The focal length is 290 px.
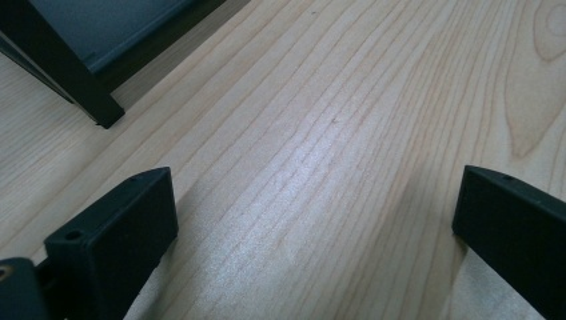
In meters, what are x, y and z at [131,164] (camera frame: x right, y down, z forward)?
(-0.058, 0.002, 0.111)

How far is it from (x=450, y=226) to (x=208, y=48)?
126mm

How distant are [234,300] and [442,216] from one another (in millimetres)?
76

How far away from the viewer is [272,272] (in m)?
0.093

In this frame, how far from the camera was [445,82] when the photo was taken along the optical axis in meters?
0.128

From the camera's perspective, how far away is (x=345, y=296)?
0.090 m

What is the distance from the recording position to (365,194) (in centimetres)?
10.5

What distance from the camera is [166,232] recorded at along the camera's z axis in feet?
0.265

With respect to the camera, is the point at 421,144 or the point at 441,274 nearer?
the point at 441,274

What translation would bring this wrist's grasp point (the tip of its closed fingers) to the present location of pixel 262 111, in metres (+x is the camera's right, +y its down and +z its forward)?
(-0.018, -0.028, 0.008)

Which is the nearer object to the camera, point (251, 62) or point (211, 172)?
point (211, 172)

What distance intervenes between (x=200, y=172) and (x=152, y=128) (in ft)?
0.097

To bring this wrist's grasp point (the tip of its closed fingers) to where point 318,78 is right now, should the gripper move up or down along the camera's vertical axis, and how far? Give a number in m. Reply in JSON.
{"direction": "up", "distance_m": 0.044}

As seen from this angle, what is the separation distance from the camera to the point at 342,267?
0.094m

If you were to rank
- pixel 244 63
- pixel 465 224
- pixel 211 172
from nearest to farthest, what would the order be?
1. pixel 465 224
2. pixel 211 172
3. pixel 244 63

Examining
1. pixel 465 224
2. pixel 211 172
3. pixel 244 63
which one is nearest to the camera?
pixel 465 224

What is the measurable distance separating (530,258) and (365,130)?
2.61 inches

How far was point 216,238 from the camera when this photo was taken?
0.322 feet

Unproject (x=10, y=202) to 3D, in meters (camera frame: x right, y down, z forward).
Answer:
(-0.099, 0.015, 0.104)

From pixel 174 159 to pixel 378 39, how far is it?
0.109 metres

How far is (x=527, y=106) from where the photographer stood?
0.122 metres

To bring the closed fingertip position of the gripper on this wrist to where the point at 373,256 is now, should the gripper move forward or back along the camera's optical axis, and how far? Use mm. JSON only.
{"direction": "back", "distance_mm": 18}

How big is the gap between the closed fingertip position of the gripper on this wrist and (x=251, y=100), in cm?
4.1

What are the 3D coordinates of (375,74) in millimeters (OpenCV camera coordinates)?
(42, -39, 130)

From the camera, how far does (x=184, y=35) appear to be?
0.462ft

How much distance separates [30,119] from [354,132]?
135mm

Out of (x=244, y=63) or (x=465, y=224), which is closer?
(x=465, y=224)
